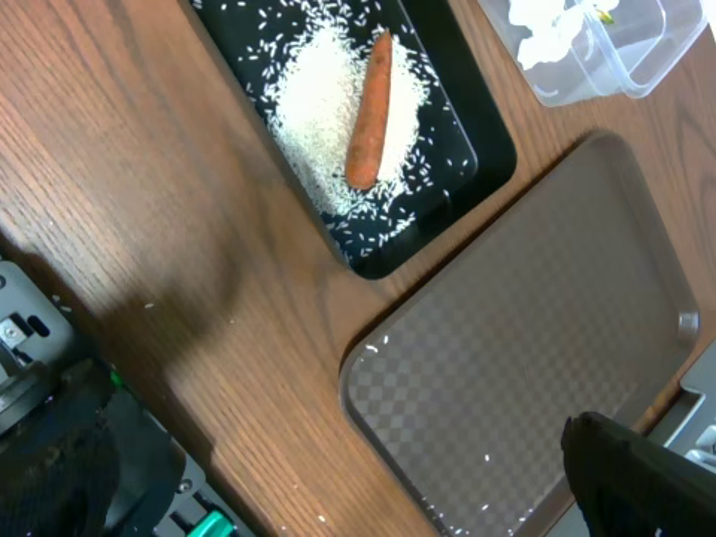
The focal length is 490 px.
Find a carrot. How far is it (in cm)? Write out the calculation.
Pixel: (366, 149)
Edges: (357, 188), (390, 38)
Apparent size = sqrt((390 - 357)^2 + (188 - 38)^2) = 154 px
Physical size: about 12.5 cm
Depth = focal length * physical size / apparent size = 490 * 12.5 / 154 = 39.8 cm
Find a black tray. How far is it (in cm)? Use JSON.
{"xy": [461, 124], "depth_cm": 43.5}
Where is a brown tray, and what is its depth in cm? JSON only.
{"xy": [545, 334], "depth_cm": 49.3}
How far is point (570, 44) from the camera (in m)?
0.394
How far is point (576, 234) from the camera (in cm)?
50.2
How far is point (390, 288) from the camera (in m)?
0.421
